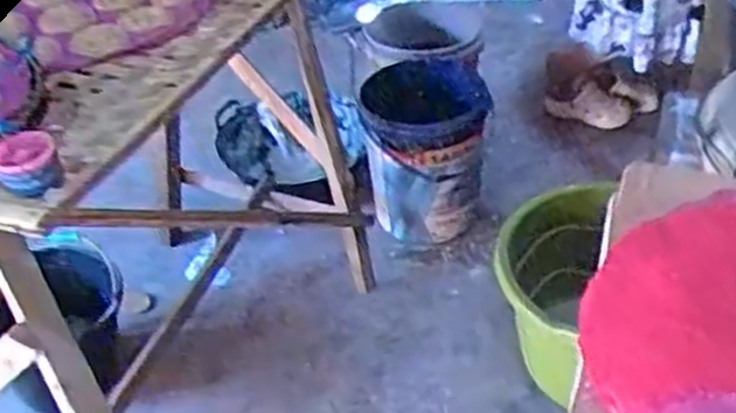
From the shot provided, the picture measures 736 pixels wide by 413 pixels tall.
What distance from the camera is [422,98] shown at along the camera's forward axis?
8.506 feet

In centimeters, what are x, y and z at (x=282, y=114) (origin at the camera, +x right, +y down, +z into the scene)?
(-22.3, -23.8, 227.9)

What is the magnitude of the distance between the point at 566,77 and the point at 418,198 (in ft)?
2.623

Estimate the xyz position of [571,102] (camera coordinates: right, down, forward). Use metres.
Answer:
(0.653, -0.335, 2.820)

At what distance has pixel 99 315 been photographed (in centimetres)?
191.7

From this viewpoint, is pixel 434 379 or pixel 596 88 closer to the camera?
pixel 434 379

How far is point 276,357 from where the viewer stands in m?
2.037

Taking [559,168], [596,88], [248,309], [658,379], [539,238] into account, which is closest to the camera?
[658,379]

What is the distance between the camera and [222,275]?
7.475 ft

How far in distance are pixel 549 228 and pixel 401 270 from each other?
0.472 meters

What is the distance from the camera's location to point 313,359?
2039mm

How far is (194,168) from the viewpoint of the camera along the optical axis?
2.312m

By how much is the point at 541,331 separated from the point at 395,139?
687 mm

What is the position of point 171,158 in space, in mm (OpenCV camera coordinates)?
(-514, -127, 2286)

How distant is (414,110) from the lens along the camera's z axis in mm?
2646

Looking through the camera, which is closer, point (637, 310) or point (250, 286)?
point (637, 310)

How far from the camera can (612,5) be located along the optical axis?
99.82 inches

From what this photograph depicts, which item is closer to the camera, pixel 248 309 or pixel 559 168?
pixel 248 309

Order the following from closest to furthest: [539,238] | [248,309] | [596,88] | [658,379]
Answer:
[658,379] < [539,238] < [248,309] < [596,88]

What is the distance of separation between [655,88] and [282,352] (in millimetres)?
1417

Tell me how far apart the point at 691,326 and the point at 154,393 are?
1444 mm

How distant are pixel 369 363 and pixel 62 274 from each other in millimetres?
718

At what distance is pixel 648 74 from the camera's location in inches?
102.99
